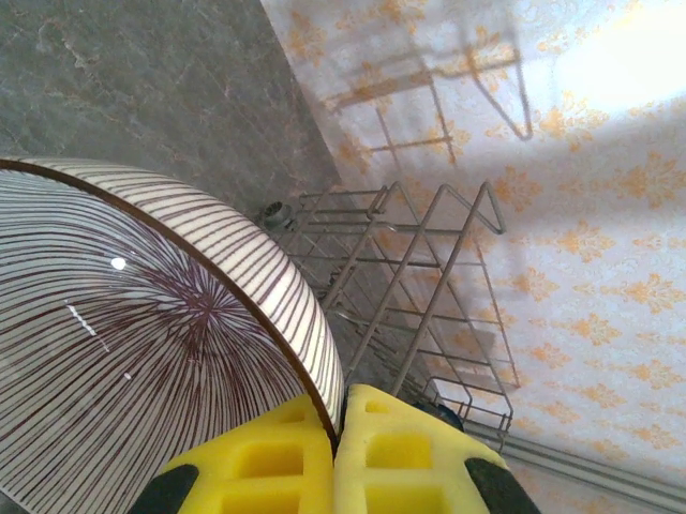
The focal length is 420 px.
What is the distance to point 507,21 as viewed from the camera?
35.6 centimetres

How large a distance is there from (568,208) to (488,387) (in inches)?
16.27

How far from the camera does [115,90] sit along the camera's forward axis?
1.142ft

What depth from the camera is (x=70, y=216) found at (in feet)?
0.35

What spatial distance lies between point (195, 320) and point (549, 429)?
2.542 feet

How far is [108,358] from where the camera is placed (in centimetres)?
13.4

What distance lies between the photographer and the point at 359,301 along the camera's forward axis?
2.030 ft

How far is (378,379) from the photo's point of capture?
66.6 cm

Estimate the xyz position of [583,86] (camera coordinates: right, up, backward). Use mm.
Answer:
(211, 148, -359)

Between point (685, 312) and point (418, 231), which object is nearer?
point (418, 231)

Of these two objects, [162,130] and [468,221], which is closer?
[468,221]

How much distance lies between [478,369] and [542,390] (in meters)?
0.10

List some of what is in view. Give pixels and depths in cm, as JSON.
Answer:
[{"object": "striped bowl", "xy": [129, 321], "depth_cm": 13.5}]

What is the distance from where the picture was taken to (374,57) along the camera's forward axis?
1.440 ft

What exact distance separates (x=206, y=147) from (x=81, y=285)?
1.044 ft

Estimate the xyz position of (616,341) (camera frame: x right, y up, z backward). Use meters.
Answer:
(0.350, -0.104, -0.524)

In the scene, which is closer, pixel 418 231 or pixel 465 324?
pixel 418 231

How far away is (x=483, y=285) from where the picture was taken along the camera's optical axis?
1.906ft
